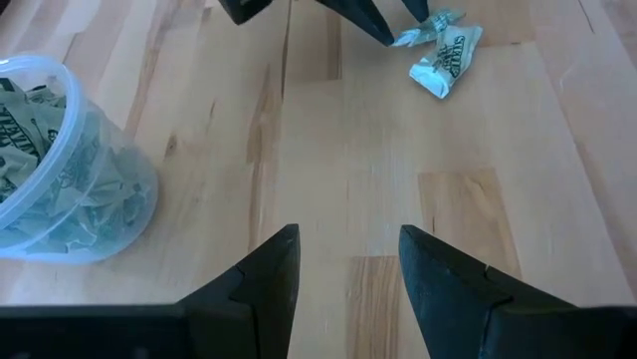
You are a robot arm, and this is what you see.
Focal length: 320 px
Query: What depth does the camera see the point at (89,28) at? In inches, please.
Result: 12.9in
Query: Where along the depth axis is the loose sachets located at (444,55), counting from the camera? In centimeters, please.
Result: 21.6cm
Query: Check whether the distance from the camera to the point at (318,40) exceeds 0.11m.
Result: Yes
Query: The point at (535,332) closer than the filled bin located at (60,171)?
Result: Yes
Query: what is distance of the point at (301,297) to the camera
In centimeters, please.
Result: 17.3cm
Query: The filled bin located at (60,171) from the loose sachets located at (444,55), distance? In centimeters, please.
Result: 22.6cm
